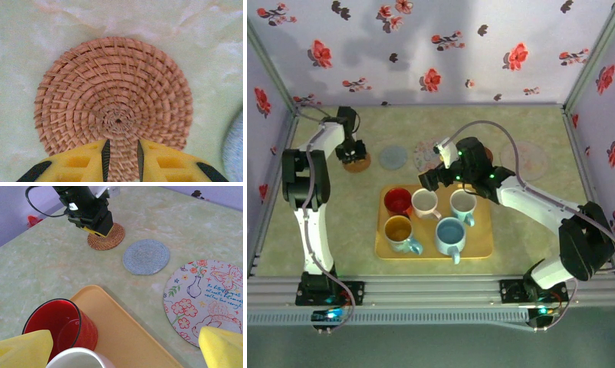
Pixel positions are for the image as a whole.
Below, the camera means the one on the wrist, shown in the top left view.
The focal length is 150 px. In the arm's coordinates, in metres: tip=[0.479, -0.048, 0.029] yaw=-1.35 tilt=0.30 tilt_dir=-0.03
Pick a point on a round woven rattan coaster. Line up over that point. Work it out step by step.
Round woven rattan coaster: at (114, 94)
Spot straight below the gripper: (122, 131)
Error right in the picture: about -0.005 m
Error up in the picture: about 0.026 m
Picture right, in the arm's axes = (cos(yaw), sin(yaw)) = (cos(-1.35), sin(-1.35)) = (0.219, -0.976)
Picture up, in the arm's axes = (-sin(yaw), cos(yaw)) = (0.976, 0.219)
Move = error right * picture right + error up * picture up = -0.005 * (0.219, -0.976) + 0.026 * (0.976, 0.219) = (0.024, 0.011) m
New position = tip + move = (0.479, -0.048) + (0.024, 0.011) = (0.503, -0.037) m
Distance to move = sqrt(0.024^2 + 0.011^2) = 0.026 m
Lined up before moving (within 0.02 m)? 0.026 >= 0.02, so no
